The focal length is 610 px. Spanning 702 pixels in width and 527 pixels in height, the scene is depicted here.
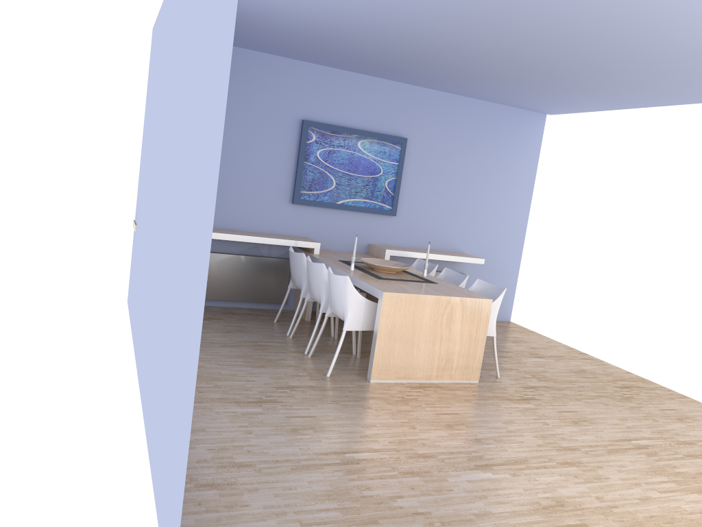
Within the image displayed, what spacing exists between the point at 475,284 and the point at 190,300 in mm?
3880

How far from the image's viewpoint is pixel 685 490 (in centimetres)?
355

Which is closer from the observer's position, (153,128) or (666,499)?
(666,499)

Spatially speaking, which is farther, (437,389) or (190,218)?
(437,389)

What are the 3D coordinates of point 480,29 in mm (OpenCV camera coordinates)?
(918, -1663, 4320)

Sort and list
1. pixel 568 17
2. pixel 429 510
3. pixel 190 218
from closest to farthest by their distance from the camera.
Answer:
pixel 190 218 < pixel 429 510 < pixel 568 17

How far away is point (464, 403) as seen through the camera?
14.9 feet

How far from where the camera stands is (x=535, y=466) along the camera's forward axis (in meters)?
3.60

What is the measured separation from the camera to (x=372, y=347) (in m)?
4.73

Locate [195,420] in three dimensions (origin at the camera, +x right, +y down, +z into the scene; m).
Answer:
(-0.92, 0.92, 3.58)

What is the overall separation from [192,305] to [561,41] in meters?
3.50

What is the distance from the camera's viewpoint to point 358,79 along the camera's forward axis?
6.70 metres

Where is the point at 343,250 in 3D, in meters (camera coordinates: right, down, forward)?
(-0.09, -0.15, 6.98)

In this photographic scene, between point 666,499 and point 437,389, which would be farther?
point 437,389

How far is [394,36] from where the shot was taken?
4.85m

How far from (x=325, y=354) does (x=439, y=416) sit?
1420 mm

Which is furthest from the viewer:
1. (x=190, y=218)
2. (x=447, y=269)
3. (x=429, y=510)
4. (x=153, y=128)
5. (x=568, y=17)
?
(x=447, y=269)

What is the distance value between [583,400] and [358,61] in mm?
3779

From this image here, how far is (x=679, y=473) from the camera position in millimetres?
3798

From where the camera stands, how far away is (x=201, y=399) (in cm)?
391

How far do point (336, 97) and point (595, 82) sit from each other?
2.64 metres

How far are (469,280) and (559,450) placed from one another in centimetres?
392

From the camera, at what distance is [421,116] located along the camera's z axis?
7057 millimetres
